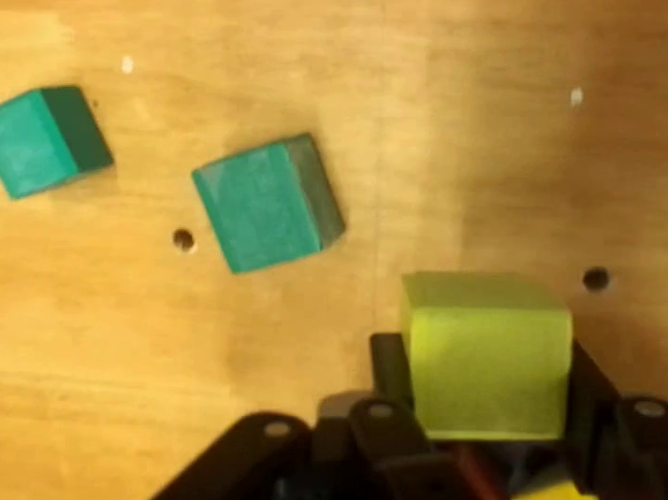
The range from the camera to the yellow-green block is 15.0 centimeters.
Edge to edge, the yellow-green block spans 3.6 centimeters.
